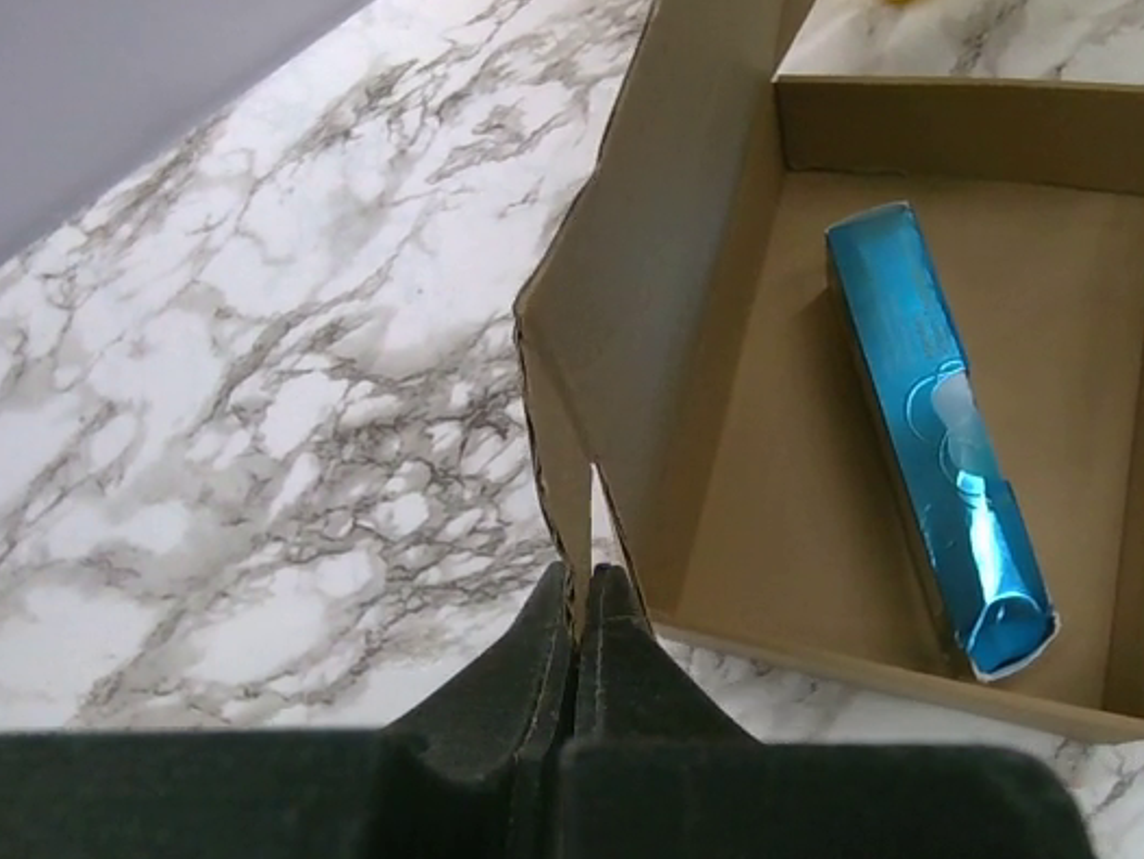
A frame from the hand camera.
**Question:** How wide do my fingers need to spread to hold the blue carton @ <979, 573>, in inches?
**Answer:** 1.5

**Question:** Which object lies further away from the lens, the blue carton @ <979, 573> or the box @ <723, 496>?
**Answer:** box

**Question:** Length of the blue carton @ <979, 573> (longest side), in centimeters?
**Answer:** 19.8

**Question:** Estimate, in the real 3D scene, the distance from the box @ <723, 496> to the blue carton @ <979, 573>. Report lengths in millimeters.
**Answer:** 122

